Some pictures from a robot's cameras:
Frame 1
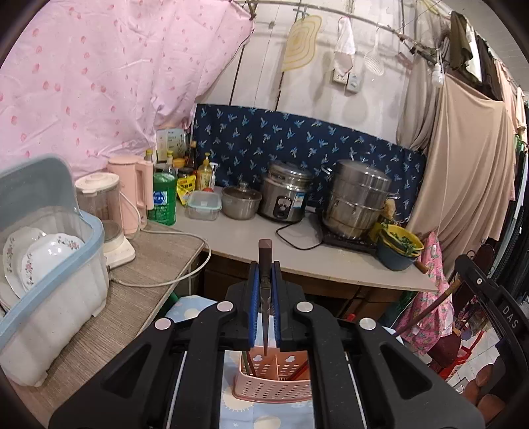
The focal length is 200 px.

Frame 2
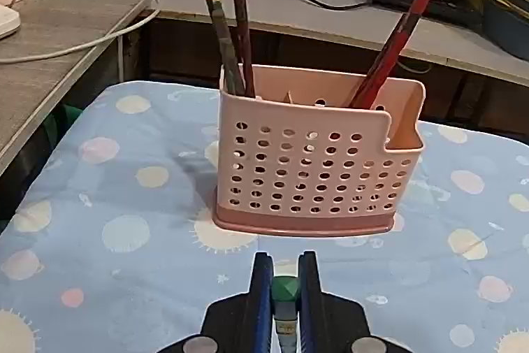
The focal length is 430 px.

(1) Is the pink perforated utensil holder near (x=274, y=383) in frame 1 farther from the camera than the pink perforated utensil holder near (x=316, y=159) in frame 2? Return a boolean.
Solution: false
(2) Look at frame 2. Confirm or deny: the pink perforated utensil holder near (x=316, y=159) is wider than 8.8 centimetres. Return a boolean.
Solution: true
